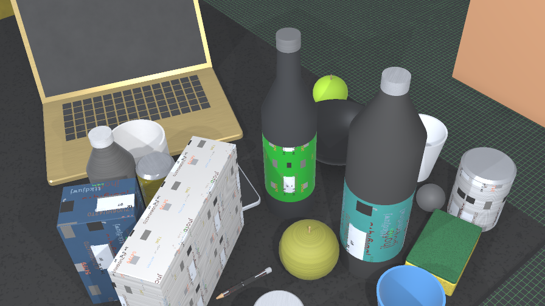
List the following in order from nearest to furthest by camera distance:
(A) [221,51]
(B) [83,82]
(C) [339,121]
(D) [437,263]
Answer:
(D) [437,263] < (C) [339,121] < (B) [83,82] < (A) [221,51]

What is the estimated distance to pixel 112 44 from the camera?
1050 millimetres

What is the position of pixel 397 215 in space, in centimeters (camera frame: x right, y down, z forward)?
(15.2, 7.6, 65.9)

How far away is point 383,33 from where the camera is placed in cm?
233.0

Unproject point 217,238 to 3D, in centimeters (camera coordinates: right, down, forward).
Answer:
(-7.2, 11.2, 71.2)

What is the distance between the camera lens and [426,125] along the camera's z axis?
0.872 m

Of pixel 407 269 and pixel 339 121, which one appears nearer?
pixel 407 269

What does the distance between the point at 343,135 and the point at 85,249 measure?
488 millimetres

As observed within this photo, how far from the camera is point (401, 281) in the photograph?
0.686 metres

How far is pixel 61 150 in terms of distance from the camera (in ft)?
3.083

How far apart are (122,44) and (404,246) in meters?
0.653

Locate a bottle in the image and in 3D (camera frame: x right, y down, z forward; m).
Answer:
(289, 133), at (0.022, -0.025, 0.709)

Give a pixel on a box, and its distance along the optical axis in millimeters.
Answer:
(183, 231), 606 millimeters

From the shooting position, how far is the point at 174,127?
977 millimetres

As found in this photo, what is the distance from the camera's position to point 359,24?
2.390 metres

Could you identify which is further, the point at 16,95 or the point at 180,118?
the point at 16,95

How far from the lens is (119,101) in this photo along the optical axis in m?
1.036

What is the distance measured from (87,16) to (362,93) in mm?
1215

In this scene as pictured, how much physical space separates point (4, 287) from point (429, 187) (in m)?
0.625
